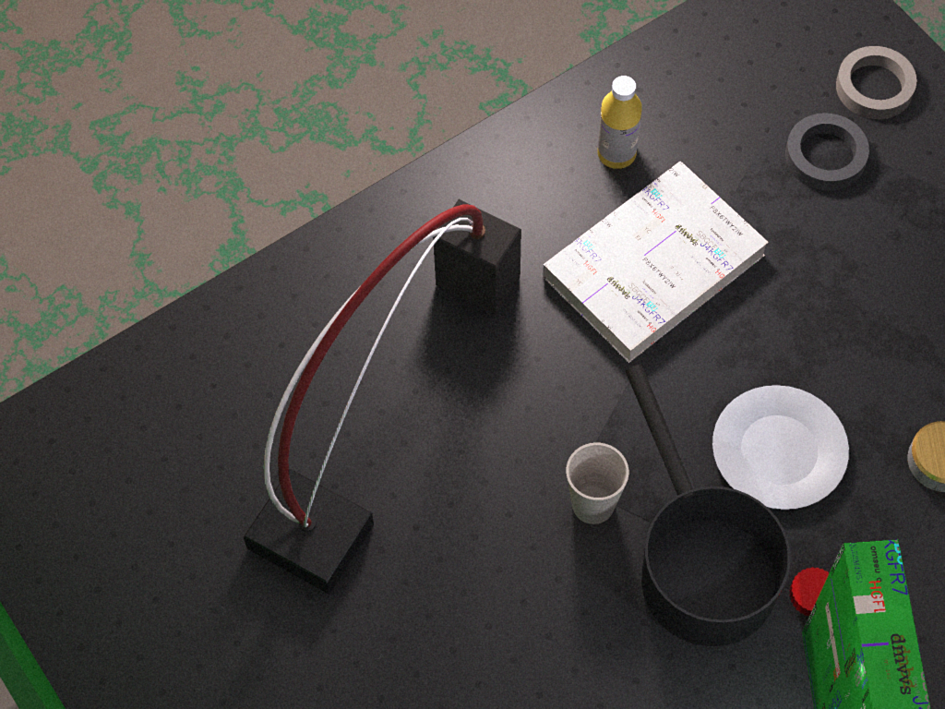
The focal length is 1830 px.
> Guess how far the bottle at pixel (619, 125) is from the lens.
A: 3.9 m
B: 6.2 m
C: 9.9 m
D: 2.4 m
D: 2.4 m
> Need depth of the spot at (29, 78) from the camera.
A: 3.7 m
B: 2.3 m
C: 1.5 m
A: 3.7 m
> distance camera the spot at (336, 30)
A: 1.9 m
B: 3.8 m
B: 3.8 m
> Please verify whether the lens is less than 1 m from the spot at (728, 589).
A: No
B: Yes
A: No
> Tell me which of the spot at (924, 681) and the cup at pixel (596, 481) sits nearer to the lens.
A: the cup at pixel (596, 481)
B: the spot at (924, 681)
B: the spot at (924, 681)
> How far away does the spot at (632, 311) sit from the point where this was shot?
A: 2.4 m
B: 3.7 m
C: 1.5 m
A: 2.4 m
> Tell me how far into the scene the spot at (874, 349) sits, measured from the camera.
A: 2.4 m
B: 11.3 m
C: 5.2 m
A: 2.4 m
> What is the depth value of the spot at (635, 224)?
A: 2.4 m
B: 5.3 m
A: 2.4 m
